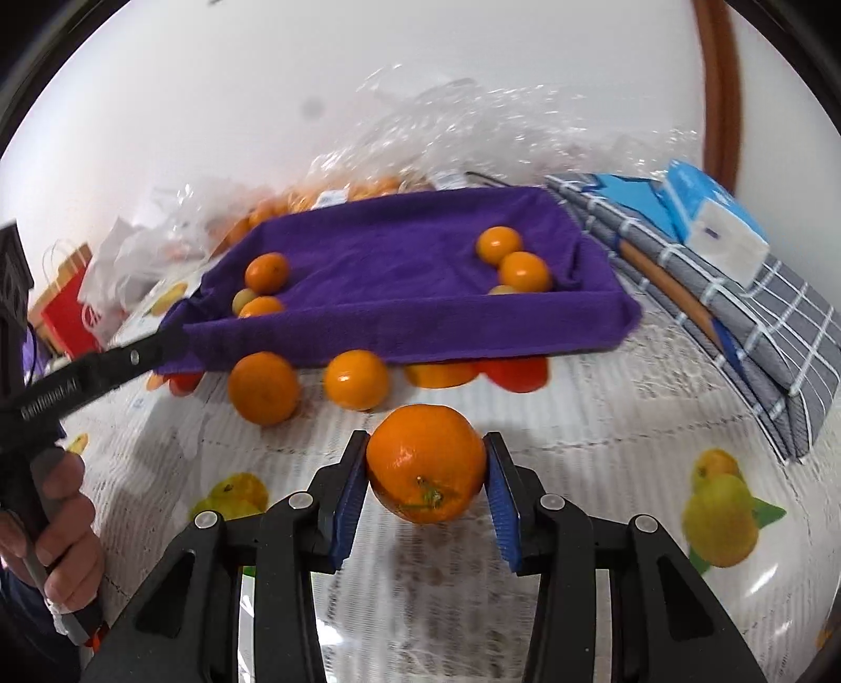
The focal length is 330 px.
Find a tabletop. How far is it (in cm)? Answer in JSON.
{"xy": [605, 431], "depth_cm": 13.8}
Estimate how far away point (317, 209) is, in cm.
32.6
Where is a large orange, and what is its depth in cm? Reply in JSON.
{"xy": [426, 476], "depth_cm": 9.1}
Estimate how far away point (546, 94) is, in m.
0.33
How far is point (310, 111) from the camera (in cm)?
36.9
